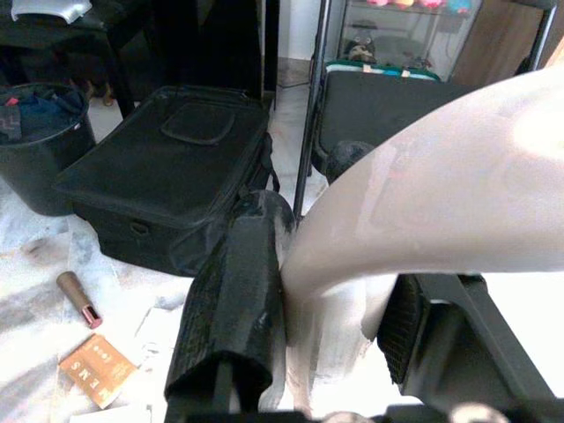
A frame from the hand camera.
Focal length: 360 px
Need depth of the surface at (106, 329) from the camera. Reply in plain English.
From where the picture was taken, the surface at (106, 329) is about 30.4 inches away.
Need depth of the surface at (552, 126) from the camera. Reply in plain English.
From where the picture was taken, the surface at (552, 126) is about 2.5 inches away.
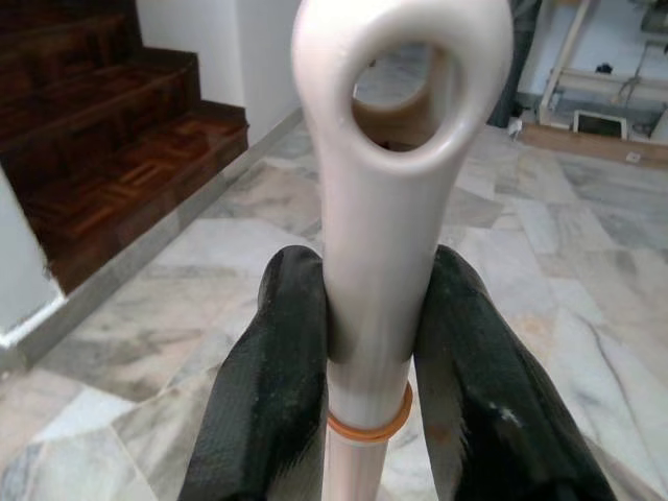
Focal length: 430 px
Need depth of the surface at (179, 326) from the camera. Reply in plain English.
From where the picture was taken, the surface at (179, 326) is about 39.6 inches away.
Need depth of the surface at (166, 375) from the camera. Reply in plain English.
From where the picture was taken, the surface at (166, 375) is about 35.4 inches away.
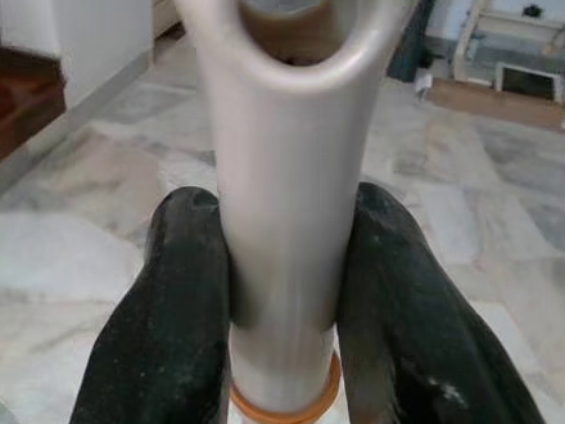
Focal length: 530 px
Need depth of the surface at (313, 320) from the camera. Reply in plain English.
From where the picture was taken, the surface at (313, 320) is about 3.6 inches away.
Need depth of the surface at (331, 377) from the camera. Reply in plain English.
From where the picture was taken, the surface at (331, 377) is about 4.5 inches away.
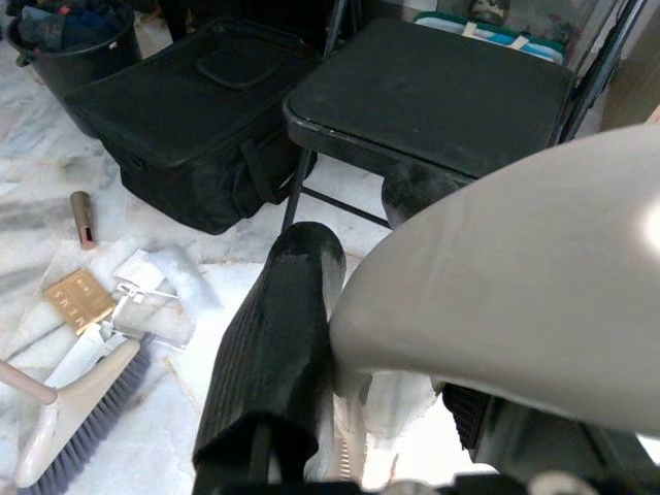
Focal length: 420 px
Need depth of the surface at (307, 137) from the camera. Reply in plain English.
From where the picture was taken, the surface at (307, 137) is about 22.0 inches away.
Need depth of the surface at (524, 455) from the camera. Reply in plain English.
From where the picture was taken, the surface at (524, 455) is about 3.2 inches away.
